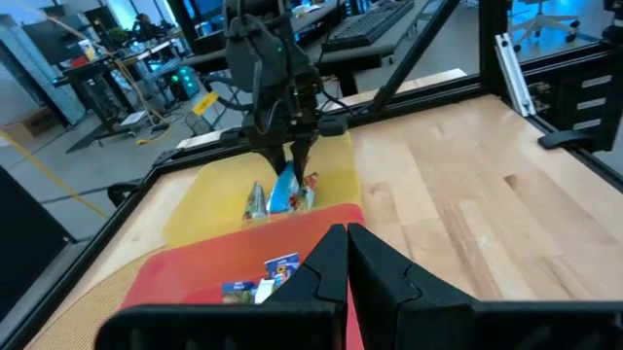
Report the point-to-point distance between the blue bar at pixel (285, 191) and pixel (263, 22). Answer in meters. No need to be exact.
0.2 m
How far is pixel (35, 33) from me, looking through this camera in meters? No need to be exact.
3.8 m
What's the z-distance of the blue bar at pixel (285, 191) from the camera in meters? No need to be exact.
0.4 m
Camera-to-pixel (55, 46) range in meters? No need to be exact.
3.9 m
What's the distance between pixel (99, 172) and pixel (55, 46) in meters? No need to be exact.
1.9 m
